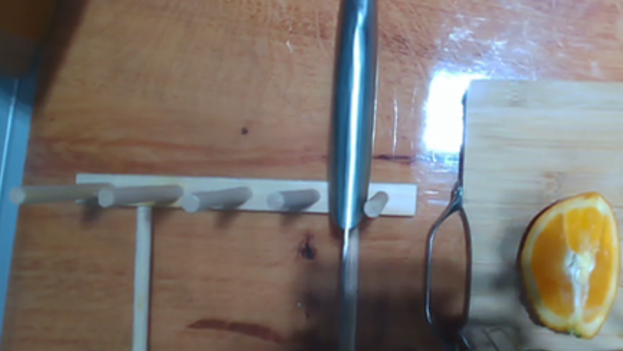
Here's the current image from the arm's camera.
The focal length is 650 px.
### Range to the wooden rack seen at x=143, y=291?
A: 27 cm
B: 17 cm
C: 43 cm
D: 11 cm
C

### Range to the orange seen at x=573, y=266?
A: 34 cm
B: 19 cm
A

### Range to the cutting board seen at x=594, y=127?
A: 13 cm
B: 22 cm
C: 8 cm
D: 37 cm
D

